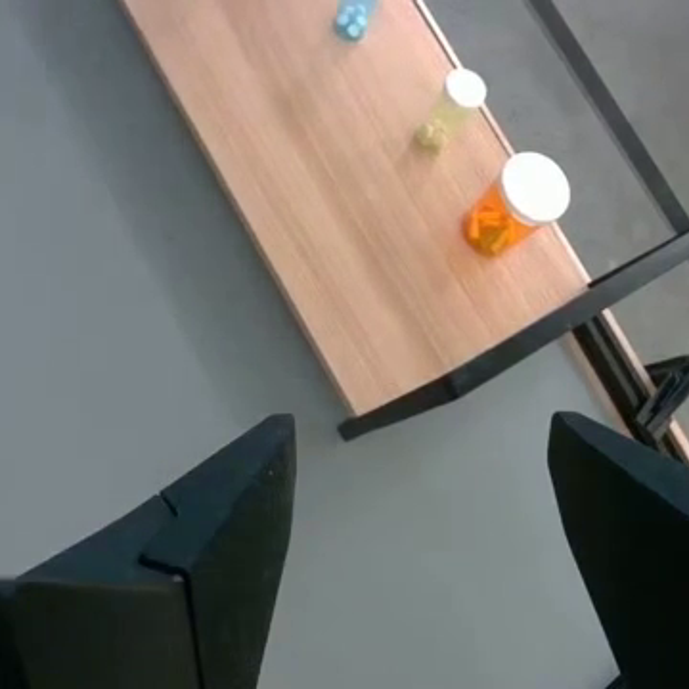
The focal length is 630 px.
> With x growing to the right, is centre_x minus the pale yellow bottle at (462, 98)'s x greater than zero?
no
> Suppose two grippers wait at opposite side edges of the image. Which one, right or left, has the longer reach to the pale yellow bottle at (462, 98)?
left
